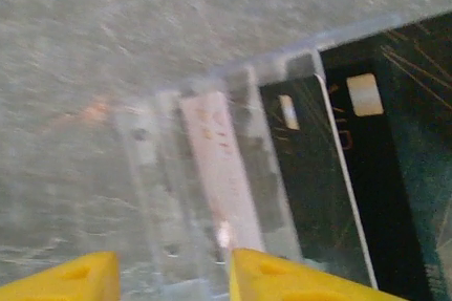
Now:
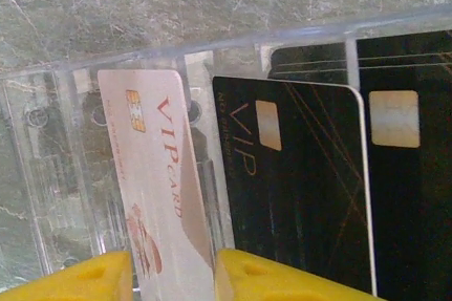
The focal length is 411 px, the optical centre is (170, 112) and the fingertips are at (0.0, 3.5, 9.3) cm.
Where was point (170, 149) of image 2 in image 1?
[224, 146]
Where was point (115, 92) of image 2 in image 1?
[189, 111]
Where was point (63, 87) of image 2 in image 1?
[157, 108]
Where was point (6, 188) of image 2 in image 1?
[125, 187]
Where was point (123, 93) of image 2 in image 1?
[194, 112]
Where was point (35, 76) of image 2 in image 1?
[138, 101]
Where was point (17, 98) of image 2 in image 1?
[127, 119]
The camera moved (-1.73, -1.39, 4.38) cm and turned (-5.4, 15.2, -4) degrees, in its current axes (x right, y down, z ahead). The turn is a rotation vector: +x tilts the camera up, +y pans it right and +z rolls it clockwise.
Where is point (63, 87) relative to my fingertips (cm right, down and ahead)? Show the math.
Same point in image 1: (157, 108)
Lens distortion: small
Without the rotation = (157, 108) rotated by (5.4, -15.2, 4) degrees = (46, 63)
Shift in y = 63 - 87 = -24 px
Pixels from centre = 63 - 112 = -49 px
Depth = (focal length * move down - pixels from centre * move ahead) / shift = (411 * (-1.39) - (-49) * 4.38) / (-24) = (-571.29 - (-214.62)) / (-24) = -356.67 / (-24) = 14.9 cm
Right of the camera = (x - centre x) * depth / focal length = (63 - 170) * 14.9 / 411 = -3.9 cm
Down from the camera = (y - centre y) * depth / focal length = (87 - 112) * 14.9 / 411 = -0.9 cm
Offset = (right, down, depth) - fingertips = (-3.9, -0.9, 14.9) - (0.0, 3.5, 9.3) = (-3.9, -4.4, 5.6) cm
Between the fingers? no
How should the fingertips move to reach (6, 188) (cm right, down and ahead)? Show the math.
Same point in image 1: (125, 187)
Lens distortion: small
Without the rotation = (125, 187) rotated by (5.4, -15.2, 4) degrees = (6, 144)
Shift in y = 144 - 188 = -44 px
Pixels from centre = 144 - 112 = 32 px
Depth = (focal length * move down - pixels from centre * move ahead) / shift = (411 * (-1.39) - 32 * 4.38) / (-44) = (-571.29 - 140.16) / (-44) = -711.45 / (-44) = 16.2 cm
Right of the camera = (x - centre x) * depth / focal length = (6 - 170) * 16.2 / 411 = -6.5 cm
Down from the camera = (y - centre y) * depth / focal length = (188 - 112) * 16.2 / 411 = 3.0 cm
Offset = (right, down, depth) - fingertips = (-6.5, 3.0, 16.2) - (0.0, 3.5, 9.3) = (-6.5, -0.5, 6.9) cm
Between the fingers? no
